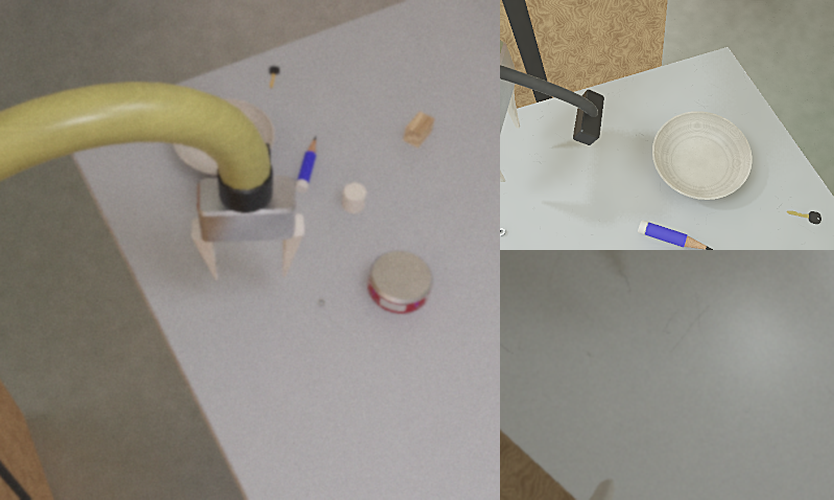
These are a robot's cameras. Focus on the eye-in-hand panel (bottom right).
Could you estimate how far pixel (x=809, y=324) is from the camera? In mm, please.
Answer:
Roughly 169mm
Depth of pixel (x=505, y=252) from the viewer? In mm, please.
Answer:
Roughly 173mm
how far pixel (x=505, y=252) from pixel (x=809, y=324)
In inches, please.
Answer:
Roughly 5in
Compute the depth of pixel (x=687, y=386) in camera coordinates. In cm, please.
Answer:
Roughly 20cm
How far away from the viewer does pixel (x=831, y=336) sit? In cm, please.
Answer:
Roughly 17cm
